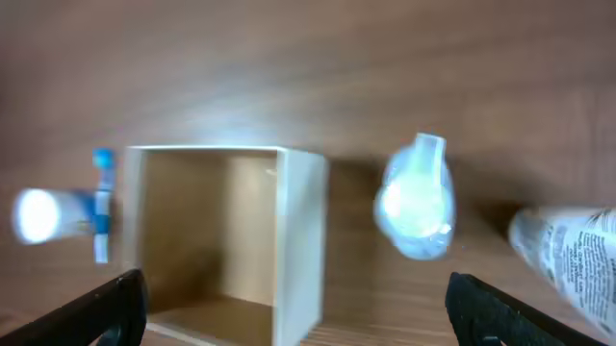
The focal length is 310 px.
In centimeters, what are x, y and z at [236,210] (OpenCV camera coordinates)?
(-9.4, 5.4, 42.7)

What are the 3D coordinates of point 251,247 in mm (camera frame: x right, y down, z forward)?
(-71, 100, 412)

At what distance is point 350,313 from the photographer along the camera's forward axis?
0.35m

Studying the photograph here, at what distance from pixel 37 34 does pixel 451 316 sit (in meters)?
0.93

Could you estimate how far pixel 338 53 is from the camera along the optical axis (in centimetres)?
38.4

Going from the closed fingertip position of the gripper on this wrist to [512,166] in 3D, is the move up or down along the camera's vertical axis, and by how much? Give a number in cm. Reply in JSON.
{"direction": "up", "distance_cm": 4.0}

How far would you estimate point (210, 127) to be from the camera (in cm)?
45.8

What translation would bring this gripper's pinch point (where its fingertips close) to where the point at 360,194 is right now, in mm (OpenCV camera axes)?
(64, -9, 264)

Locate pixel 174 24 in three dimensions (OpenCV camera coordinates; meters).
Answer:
(-0.213, -0.241, 0.506)

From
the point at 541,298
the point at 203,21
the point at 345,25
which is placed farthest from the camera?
the point at 203,21

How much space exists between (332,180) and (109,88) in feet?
1.51

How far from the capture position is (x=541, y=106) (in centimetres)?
29.4

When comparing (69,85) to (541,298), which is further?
(69,85)

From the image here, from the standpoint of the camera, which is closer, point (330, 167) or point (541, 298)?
point (541, 298)

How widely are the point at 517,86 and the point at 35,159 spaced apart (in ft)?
2.78

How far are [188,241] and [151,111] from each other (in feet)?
0.83

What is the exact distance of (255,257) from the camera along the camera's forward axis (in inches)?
16.10

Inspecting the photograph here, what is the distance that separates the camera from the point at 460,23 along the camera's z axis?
32.9cm

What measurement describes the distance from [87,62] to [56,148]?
182 mm

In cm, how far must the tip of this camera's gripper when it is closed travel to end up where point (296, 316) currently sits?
24.6

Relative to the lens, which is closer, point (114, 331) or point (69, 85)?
point (114, 331)

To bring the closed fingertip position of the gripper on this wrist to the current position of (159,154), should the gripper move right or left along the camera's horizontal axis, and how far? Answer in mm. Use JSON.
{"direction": "left", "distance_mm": 164}

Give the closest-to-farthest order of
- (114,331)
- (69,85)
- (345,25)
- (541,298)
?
(114,331) → (541,298) → (345,25) → (69,85)

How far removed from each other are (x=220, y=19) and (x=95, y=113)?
30.8cm

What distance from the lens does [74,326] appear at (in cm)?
6.2

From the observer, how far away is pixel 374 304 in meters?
0.34

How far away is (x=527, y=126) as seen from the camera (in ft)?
0.98
